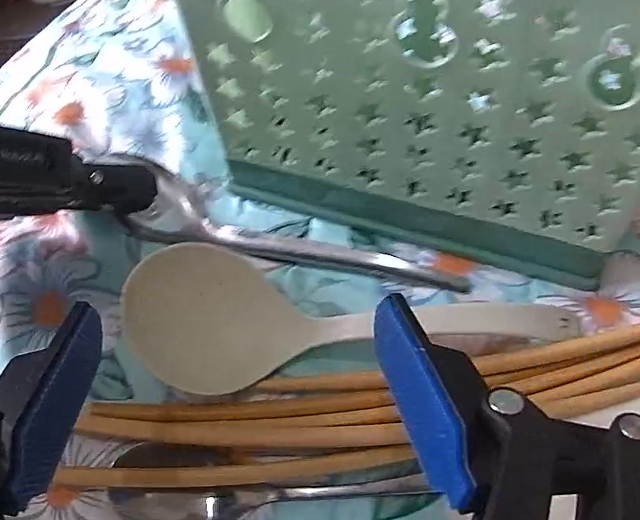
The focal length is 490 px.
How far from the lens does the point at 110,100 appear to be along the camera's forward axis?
0.244 m

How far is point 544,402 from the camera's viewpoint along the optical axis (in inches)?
5.97

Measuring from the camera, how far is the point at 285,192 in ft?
0.696

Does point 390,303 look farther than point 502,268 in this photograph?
No

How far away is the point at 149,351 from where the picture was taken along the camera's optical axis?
0.154m

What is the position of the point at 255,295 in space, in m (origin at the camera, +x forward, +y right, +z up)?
(0.179, -0.024, -0.013)

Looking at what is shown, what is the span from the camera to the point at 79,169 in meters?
0.159

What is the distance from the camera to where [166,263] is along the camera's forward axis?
17.0cm

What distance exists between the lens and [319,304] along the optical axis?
0.181 m

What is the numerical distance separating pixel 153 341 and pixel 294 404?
0.052 m

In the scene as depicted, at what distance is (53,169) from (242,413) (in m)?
0.103

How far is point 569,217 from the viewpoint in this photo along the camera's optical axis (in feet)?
0.531

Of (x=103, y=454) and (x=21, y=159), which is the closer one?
(x=21, y=159)

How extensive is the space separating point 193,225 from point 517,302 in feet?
0.457

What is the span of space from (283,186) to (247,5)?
89 millimetres

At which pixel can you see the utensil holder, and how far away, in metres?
(437, 74), 0.133 metres

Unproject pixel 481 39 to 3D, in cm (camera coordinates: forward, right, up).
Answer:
(11.7, 4.6, 5.8)

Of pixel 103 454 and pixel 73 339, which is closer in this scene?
pixel 73 339
